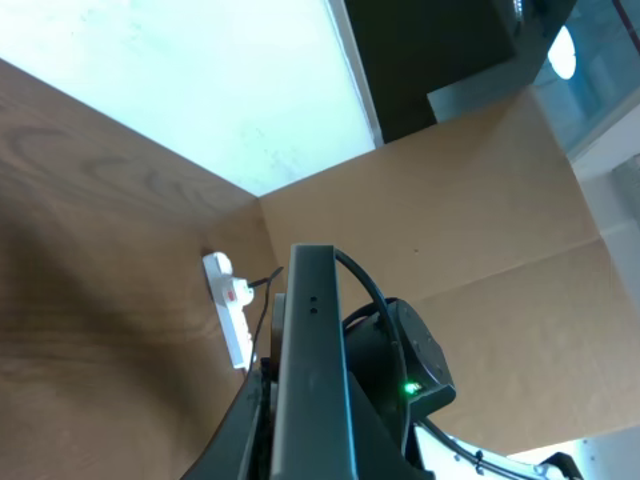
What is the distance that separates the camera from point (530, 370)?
0.984m

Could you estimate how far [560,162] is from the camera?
1016 millimetres

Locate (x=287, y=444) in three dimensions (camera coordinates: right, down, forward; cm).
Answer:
(-0.5, 3.0, 6.4)

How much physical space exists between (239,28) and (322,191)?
63.8cm

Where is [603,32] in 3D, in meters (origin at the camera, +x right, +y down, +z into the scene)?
(1.859, -1.362, 2.837)

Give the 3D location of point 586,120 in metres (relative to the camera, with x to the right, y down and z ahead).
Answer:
(1.840, -0.827, 2.997)

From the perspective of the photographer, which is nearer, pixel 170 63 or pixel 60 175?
pixel 60 175

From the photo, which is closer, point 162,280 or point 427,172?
point 162,280

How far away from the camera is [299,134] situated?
931mm

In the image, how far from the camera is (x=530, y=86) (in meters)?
1.078

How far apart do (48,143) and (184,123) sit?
0.266 meters

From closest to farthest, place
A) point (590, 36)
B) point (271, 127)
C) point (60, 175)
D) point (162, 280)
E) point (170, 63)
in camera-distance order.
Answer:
point (60, 175), point (170, 63), point (162, 280), point (271, 127), point (590, 36)

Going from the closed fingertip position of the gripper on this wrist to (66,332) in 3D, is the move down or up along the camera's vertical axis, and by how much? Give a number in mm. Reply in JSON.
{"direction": "down", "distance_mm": 60}

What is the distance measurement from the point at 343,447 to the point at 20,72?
0.607 meters

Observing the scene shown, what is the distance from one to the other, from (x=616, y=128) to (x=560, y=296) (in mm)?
1772

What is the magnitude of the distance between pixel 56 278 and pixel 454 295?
851 millimetres

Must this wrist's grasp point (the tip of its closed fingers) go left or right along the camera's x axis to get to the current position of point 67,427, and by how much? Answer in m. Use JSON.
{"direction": "left", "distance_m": 0.233}

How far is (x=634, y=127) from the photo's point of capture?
7.542ft

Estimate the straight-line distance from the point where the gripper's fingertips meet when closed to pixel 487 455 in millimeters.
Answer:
318

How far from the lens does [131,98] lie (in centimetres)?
62.5

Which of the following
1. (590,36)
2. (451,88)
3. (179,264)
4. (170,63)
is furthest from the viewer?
(590,36)

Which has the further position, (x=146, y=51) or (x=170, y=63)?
(x=170, y=63)

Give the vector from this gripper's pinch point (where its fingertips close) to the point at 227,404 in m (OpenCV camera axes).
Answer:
(-0.145, 0.228, 0.589)

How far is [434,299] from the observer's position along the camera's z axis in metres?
1.055

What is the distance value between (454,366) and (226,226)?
0.621 metres

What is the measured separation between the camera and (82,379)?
1.416ft

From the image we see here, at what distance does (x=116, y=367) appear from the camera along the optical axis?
48.4 cm
